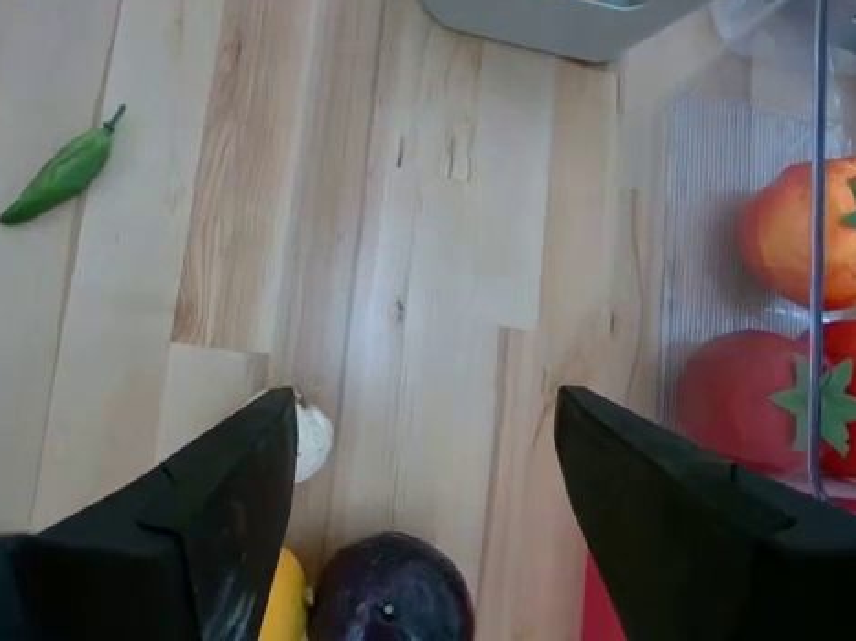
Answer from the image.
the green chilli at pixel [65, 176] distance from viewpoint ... 245 mm
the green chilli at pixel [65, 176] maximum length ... 58 mm
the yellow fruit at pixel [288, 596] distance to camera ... 226 mm
